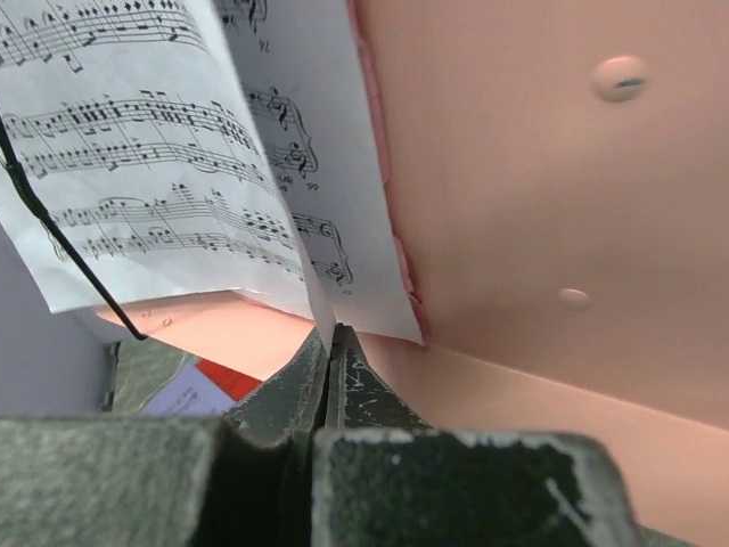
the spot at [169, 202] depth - 17 centimeters
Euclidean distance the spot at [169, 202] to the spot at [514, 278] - 12 centimeters
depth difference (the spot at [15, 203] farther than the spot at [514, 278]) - 6 centimeters
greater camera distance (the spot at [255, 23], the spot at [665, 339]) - the spot at [665, 339]
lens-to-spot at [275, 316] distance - 21 centimeters
